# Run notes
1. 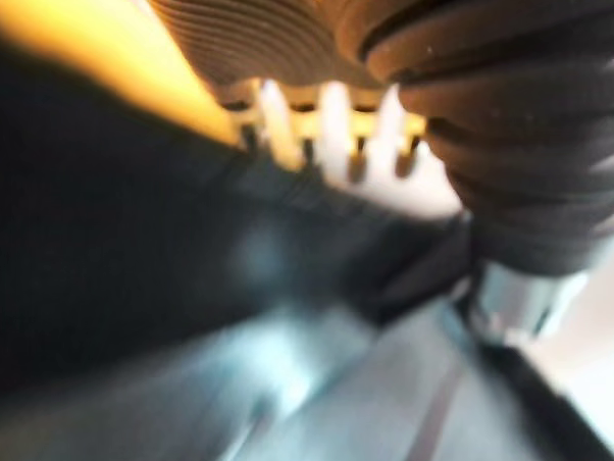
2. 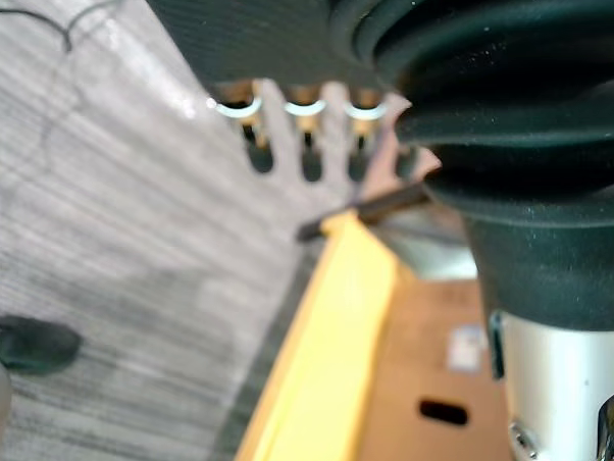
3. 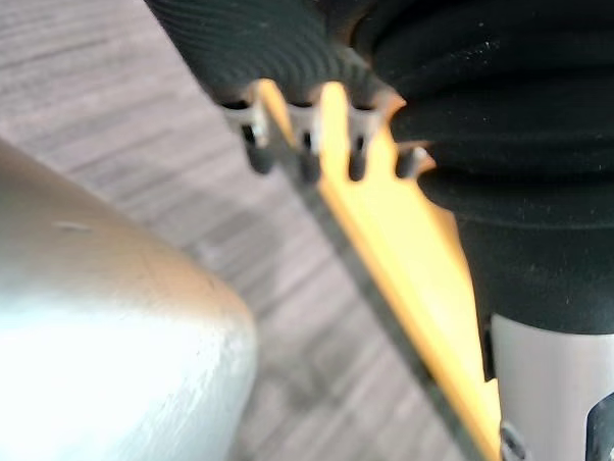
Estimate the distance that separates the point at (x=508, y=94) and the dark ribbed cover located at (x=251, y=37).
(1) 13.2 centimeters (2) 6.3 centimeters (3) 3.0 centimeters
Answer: 2
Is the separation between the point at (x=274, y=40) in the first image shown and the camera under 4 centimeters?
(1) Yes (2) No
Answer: 2
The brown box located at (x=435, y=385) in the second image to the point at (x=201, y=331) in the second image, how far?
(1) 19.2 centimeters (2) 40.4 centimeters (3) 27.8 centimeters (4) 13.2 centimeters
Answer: 2
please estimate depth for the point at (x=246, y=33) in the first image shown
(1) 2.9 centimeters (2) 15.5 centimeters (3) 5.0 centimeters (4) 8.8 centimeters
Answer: 4
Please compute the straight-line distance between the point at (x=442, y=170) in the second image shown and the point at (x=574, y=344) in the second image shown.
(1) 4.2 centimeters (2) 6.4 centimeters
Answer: 1
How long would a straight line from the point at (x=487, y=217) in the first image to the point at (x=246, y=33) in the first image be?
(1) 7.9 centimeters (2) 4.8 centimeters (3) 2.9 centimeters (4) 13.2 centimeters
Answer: 1
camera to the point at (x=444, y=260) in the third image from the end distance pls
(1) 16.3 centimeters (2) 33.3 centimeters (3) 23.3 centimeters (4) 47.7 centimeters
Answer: 1
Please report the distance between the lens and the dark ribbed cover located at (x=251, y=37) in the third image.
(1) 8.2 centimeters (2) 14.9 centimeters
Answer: 1
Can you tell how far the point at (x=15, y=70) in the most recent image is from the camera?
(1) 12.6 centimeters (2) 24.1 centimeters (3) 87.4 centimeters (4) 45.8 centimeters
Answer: 4
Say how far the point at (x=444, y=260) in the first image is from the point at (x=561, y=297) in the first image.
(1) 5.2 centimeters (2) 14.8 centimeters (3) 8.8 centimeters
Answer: 3
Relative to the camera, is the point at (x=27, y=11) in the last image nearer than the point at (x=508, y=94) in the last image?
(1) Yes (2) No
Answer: 2
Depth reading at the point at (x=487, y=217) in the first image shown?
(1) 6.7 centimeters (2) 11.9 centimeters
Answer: 1
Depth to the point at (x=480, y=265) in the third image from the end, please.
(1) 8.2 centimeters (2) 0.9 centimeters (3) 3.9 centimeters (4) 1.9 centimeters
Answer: 1
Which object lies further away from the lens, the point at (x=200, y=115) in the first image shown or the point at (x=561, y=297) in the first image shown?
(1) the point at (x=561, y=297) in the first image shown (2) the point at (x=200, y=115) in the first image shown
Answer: 2
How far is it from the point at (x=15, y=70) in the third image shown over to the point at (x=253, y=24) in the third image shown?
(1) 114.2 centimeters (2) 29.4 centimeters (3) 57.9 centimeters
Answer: 3
